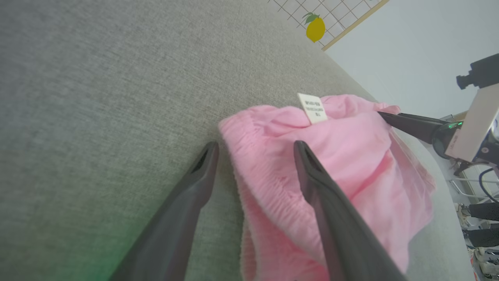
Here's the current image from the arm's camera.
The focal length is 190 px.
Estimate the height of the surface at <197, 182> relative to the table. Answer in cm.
2.3 cm
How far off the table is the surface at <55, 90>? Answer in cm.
0.0 cm
